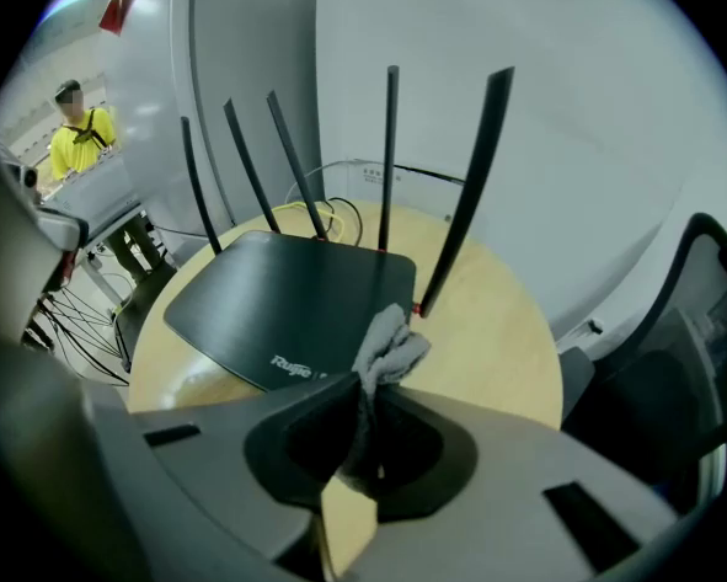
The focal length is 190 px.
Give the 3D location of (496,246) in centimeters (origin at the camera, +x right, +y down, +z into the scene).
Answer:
(33.0, -10.7, 39.4)

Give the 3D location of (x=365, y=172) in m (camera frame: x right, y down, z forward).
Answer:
(0.006, -0.303, 0.425)

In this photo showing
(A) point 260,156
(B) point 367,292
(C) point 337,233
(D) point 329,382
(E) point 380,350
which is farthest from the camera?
(A) point 260,156

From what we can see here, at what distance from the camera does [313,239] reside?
22.8cm

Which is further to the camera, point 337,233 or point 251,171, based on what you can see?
point 337,233

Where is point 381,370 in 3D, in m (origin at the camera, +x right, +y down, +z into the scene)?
(0.011, 0.046, 0.103)

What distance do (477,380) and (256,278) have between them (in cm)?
25.0

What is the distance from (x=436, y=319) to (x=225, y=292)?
233 millimetres

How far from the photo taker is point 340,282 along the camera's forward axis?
18.0 cm

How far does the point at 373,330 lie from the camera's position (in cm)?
11.8

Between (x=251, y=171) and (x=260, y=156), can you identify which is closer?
(x=251, y=171)

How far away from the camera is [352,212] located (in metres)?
0.376

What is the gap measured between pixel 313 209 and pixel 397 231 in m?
0.174

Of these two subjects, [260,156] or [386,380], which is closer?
[386,380]

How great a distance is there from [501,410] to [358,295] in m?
0.178

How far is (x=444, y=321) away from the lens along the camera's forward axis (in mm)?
204

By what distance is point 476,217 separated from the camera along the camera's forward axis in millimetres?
374

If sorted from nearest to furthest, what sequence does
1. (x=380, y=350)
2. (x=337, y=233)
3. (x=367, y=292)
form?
(x=380, y=350) → (x=367, y=292) → (x=337, y=233)

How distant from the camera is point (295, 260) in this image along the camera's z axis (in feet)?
0.659

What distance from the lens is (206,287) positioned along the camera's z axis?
6.80 inches

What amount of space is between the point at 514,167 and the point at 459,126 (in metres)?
0.141

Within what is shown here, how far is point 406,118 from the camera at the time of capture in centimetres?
29.9

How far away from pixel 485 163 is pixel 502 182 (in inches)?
13.82
